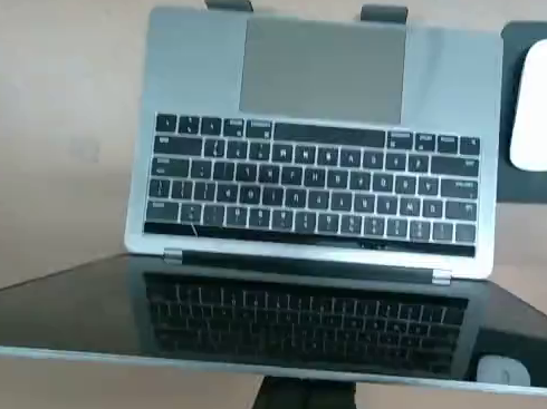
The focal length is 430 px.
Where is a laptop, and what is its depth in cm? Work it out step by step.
Pixel: (300, 139)
Endpoints: (140, 128), (497, 161)
Size in the image = √((497 - 140)² + (161 - 128)²) = 359 px
Physical size ≈ 30.0 cm
Distance from the camera = focal length × physical size / size in the image = 430 × 30.0 / 359 = 35.9 cm
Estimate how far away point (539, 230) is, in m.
0.44
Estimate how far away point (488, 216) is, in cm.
35.6
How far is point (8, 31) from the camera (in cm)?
40.3
